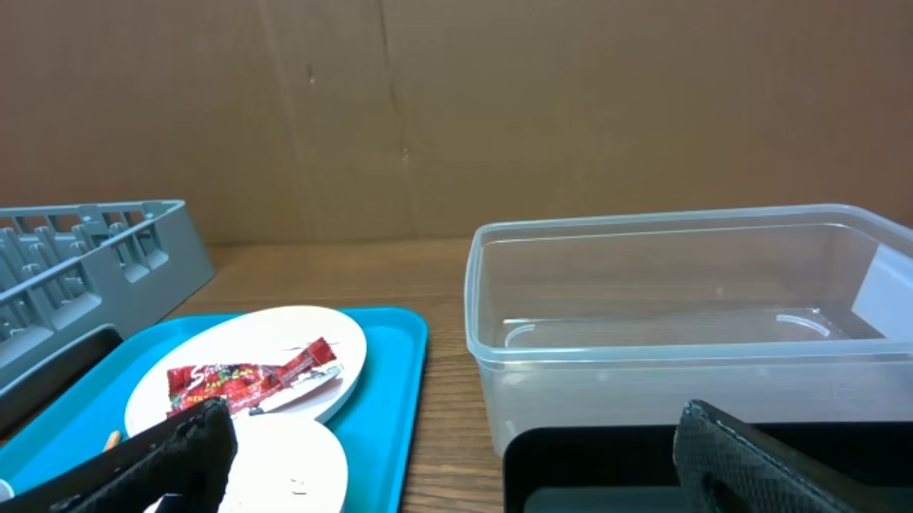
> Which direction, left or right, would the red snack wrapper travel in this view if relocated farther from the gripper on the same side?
Left
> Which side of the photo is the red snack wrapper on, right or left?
Left
